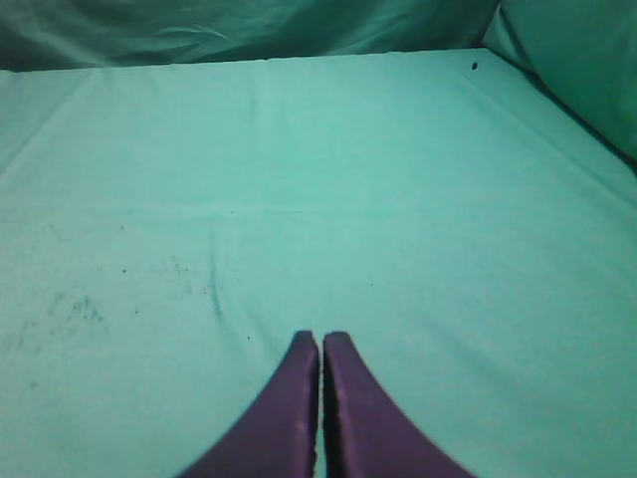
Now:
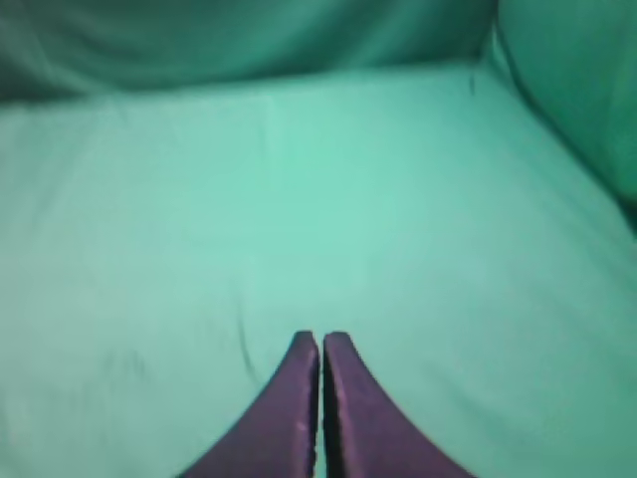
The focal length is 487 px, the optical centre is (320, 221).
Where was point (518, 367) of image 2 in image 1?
[518, 278]
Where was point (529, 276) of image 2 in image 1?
[530, 196]
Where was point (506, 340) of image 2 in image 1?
[504, 253]
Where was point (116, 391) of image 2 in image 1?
[57, 293]
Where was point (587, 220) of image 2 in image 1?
[594, 149]
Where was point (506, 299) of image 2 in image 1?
[505, 216]
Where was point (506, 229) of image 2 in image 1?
[505, 155]
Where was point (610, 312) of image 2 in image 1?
[621, 229]
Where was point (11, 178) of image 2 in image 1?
out of view
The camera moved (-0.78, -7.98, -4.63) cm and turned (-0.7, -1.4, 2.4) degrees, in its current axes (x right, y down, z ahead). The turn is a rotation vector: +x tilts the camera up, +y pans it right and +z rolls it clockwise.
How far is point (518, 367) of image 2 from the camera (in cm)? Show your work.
Same point in image 1: (518, 278)
Lens distortion: small
Corrected for the turn = (518, 278) rotated by (0.7, 1.4, -2.4) degrees = (534, 264)
Parallax in y = 264 - 367 = -103 px
Pixels from centre = 264 - 221 = 43 px
Depth = (focal length · move down - pixels from centre · move ahead) / parallax = (487 · (-7.98) - 43 · (-4.63)) / (-103) = (-3886.26 - (-199.09)) / (-103) = -3687.17 / (-103) = 35.8 cm
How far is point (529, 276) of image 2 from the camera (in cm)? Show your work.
Same point in image 1: (530, 196)
Lens distortion: small
Corrected for the turn = (530, 196) rotated by (0.7, 1.4, -2.4) degrees = (543, 181)
Parallax in y = 181 - 276 = -95 px
Pixels from centre = 181 - 221 = -40 px
Depth = (focal length · move down - pixels from centre · move ahead) / parallax = (487 · (-7.98) - (-40) · (-4.63)) / (-95) = (-3886.26 - 185.2) / (-95) = -4071.46 / (-95) = 42.9 cm
